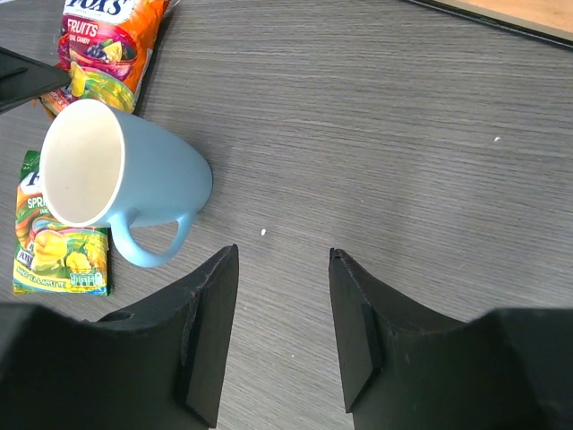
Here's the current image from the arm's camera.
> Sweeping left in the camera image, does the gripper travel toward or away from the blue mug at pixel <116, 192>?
Toward.
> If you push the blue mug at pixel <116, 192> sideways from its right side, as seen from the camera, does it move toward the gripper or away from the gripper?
Away from the gripper.
